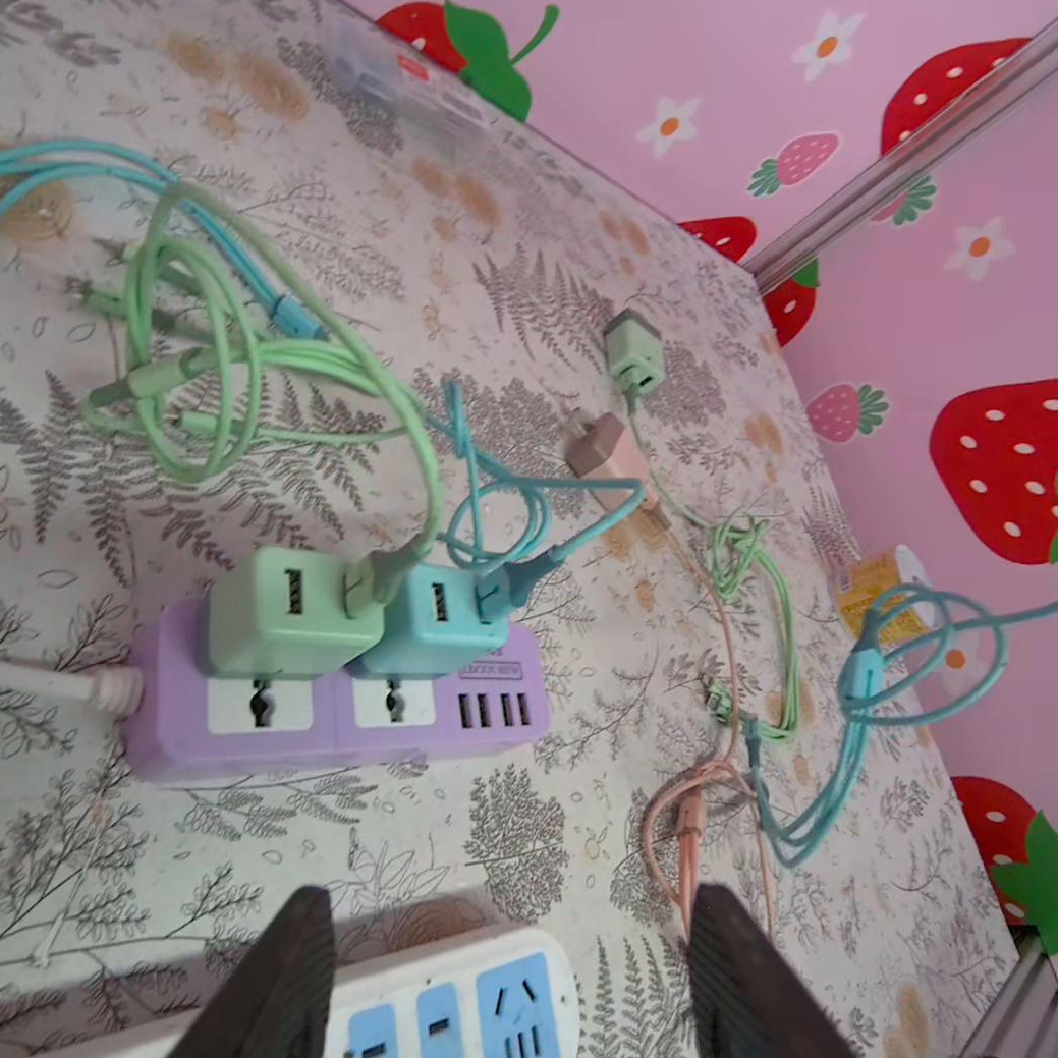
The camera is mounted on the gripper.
the plug seen at (x=282, y=630) how wide
A. 2.7 centimeters
B. 5.0 centimeters
C. 0.8 centimeters
D. 1.4 centimeters
-> B
Which is at a greater distance from the camera, the plug seen at (x=282, y=630) or the white power strip seen at (x=452, y=1020)?
A. the plug
B. the white power strip
-> B
Let me know the depth of the purple power strip seen at (x=493, y=702).
A. 16.2 centimeters
B. 28.3 centimeters
-> B
